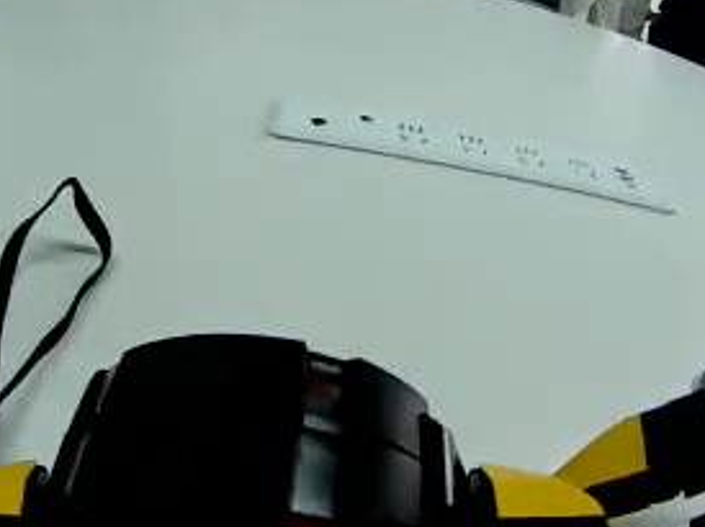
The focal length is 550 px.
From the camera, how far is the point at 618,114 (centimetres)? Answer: 48.7cm
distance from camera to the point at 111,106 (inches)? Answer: 12.4in
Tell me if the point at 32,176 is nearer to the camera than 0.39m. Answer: yes
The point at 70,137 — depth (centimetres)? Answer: 28.1cm
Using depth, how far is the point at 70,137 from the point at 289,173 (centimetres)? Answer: 13.3cm
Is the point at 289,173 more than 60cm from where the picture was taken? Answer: no
